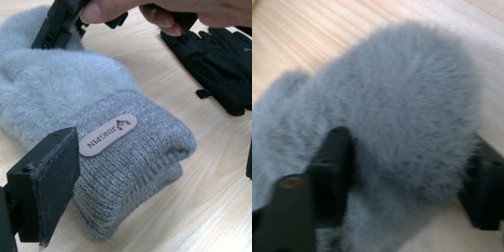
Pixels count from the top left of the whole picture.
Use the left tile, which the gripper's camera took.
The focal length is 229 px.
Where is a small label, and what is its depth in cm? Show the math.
Pixel: (105, 136)
Endpoints: (102, 126), (113, 143)
Apparent size = √((113 - 102)² + (143 - 126)²) = 20 px
Physical size ≈ 1.2 cm
Depth = focal length × physical size / apparent size = 229 × 1.2 / 20 = 13.7 cm
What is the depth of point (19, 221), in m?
0.065
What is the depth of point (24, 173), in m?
0.063
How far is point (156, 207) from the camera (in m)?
0.178
